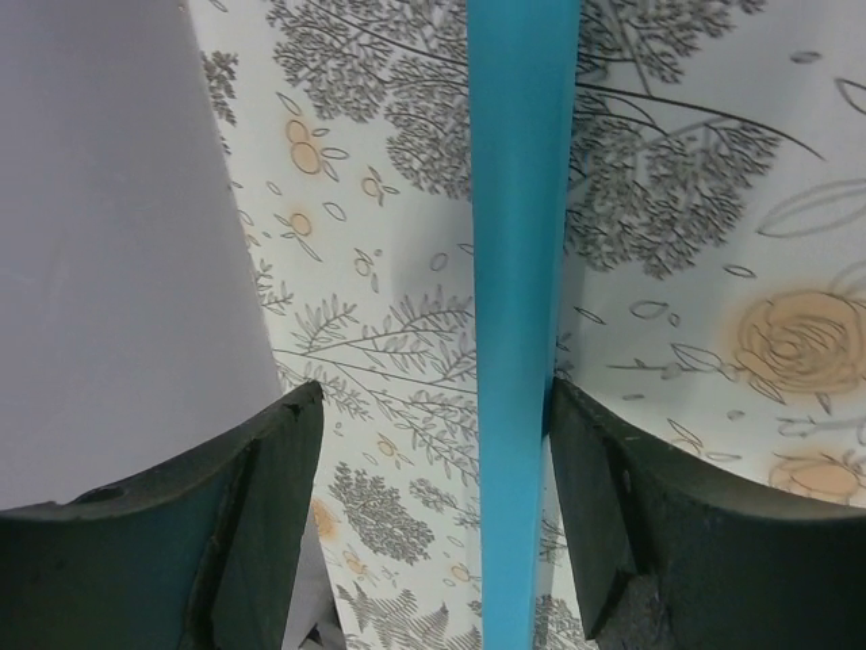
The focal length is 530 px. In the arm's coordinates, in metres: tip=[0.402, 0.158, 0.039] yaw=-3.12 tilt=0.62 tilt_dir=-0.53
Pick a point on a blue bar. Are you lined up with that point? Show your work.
Blue bar: pixel (521, 39)
Going straight down, the gripper lands at: (475, 354)
Error right in the picture ~ 0.018 m
Error up in the picture ~ 0.089 m
Picture right, in the arm's axes = (cos(yaw), sin(yaw)) = (cos(-3.12), sin(-3.12)) = (-1.000, -0.022)
Picture up, in the arm's axes = (-sin(yaw), cos(yaw)) = (0.022, -1.000)
Move = error right * picture right + error up * picture up = 0.018 * (-1.000, -0.022) + 0.089 * (0.022, -1.000) = (-0.016, -0.089) m
New position = tip + move = (0.402, 0.158) + (-0.016, -0.089) = (0.386, 0.069) m
Length of the move = sqrt((-0.016)**2 + (-0.089)**2) = 0.090 m
Lined up (within 0.02 m)? 0.090 >= 0.02, so no
